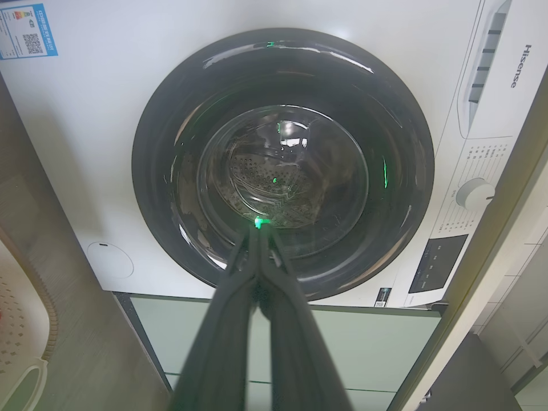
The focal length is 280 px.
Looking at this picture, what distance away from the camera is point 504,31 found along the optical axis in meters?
0.34

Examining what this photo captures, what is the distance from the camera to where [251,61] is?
362mm

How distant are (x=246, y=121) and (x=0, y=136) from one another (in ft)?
1.41

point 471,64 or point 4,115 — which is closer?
point 471,64

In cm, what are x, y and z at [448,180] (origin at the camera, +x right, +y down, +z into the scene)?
(28.9, -4.2, 46.7)

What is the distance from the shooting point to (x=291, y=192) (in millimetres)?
516

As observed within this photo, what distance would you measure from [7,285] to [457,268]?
0.80 m

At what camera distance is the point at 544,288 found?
1.27 m

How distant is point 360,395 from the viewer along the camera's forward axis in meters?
0.93

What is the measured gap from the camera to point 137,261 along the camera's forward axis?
637 mm

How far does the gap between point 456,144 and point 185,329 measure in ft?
2.60

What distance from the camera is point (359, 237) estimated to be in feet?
1.72

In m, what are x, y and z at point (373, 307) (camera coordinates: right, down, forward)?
(0.238, 0.244, 0.684)

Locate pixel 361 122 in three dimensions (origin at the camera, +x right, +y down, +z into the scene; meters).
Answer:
(0.125, -0.119, 0.401)

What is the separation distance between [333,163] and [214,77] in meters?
0.23

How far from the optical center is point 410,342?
749mm

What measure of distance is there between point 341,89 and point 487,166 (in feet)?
0.92

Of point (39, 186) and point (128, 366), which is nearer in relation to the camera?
point (39, 186)

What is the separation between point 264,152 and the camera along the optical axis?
47.6 centimetres

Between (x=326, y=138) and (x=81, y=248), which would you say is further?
(x=81, y=248)

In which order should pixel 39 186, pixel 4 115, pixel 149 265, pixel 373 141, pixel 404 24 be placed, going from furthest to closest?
pixel 149 265 → pixel 39 186 → pixel 4 115 → pixel 373 141 → pixel 404 24

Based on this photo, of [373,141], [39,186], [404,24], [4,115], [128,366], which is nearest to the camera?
[404,24]

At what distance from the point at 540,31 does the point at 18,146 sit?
0.83 meters
